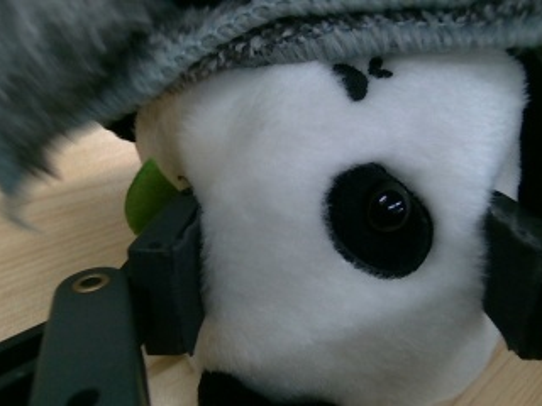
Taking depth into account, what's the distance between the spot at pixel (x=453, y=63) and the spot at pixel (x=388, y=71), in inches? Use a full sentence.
As the crow flies, the spot at pixel (x=453, y=63) to the spot at pixel (x=388, y=71) is 0.5 inches.

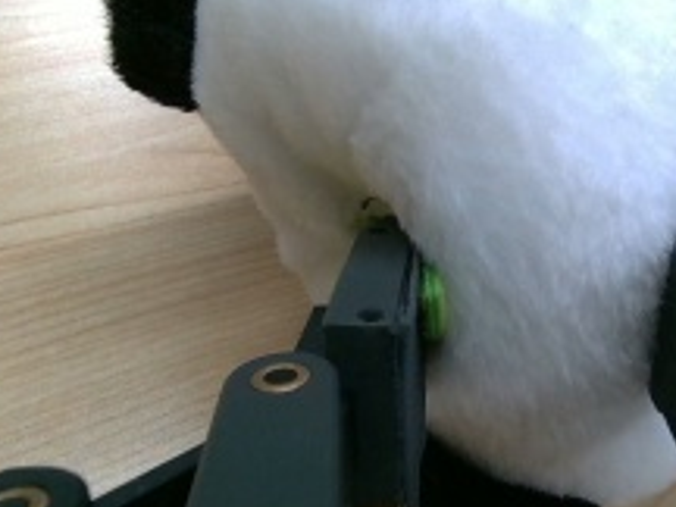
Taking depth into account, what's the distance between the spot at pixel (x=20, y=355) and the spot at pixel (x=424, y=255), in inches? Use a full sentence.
As the crow flies, the spot at pixel (x=20, y=355) to the spot at pixel (x=424, y=255) is 4.1 inches.

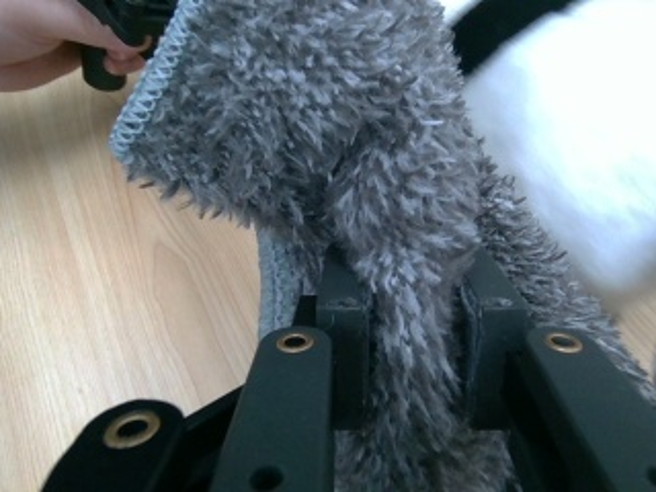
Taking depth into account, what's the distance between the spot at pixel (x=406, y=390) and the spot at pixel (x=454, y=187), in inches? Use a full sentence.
As the crow flies, the spot at pixel (x=406, y=390) to the spot at pixel (x=454, y=187) is 1.5 inches.

